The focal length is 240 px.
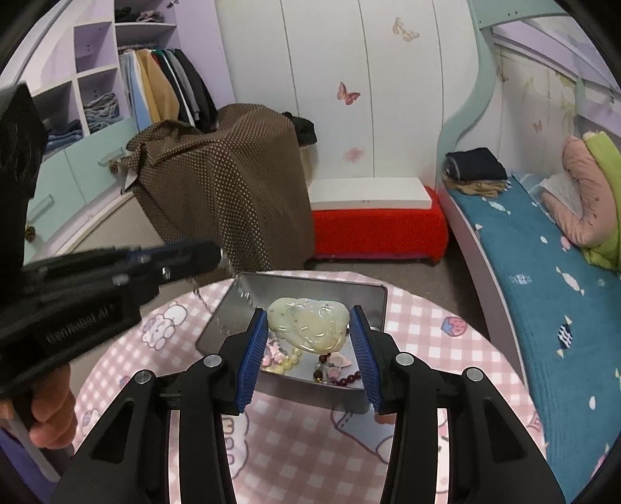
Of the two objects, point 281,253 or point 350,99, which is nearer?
point 281,253

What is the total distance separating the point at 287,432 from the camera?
17.0 cm

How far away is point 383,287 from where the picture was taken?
7.68 inches

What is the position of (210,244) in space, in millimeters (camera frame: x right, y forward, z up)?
(-55, 132, 8)

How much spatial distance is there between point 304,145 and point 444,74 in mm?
893

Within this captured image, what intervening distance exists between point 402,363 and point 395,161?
4.593 ft

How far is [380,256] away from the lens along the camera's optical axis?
1.253 meters

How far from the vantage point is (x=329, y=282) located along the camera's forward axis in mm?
211

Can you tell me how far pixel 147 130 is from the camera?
73.7 cm

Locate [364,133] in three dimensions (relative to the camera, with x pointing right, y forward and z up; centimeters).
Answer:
(32.5, 117.8, 69.3)

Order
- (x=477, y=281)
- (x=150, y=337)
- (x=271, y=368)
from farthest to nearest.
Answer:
(x=477, y=281), (x=150, y=337), (x=271, y=368)

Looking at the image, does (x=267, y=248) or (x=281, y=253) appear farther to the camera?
(x=281, y=253)

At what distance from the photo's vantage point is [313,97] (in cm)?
109.4

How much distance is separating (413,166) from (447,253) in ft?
1.840

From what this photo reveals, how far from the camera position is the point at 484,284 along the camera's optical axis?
675 mm

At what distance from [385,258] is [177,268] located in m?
1.248

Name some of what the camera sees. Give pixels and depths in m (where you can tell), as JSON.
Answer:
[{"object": "silver metal tin", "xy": [373, 295], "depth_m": 0.205}, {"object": "pink checked cloth", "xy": [419, 330], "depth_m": 0.226}, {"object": "white box", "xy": [370, 193], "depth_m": 1.168}, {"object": "teal cover", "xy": [543, 279]}, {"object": "pale carved jade pendant", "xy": [307, 326], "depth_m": 0.118}, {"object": "chain", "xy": [197, 290]}]

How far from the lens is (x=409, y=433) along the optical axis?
0.149ft
